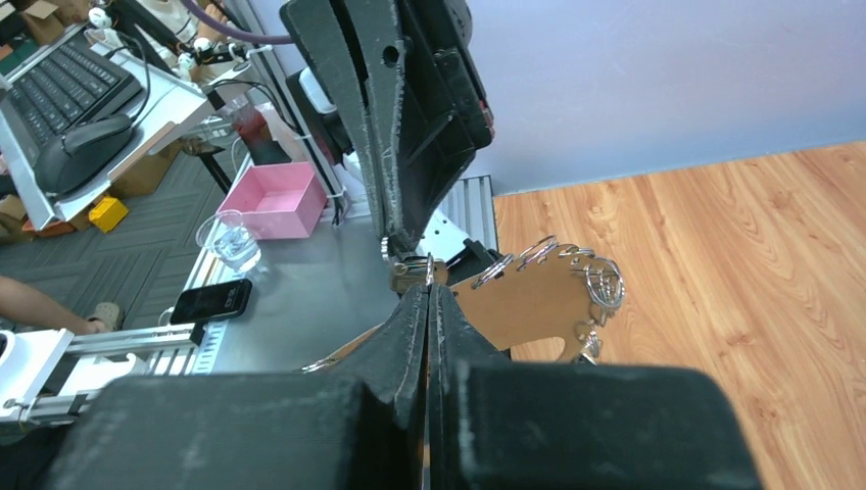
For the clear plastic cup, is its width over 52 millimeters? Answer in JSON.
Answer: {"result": true}
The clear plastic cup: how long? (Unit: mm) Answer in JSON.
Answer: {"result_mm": 115}
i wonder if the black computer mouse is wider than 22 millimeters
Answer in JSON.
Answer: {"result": true}
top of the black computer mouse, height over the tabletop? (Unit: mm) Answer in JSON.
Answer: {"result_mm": 396}
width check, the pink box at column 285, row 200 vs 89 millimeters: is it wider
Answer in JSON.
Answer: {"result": true}
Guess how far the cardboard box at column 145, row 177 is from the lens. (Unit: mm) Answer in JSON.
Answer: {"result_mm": 2685}
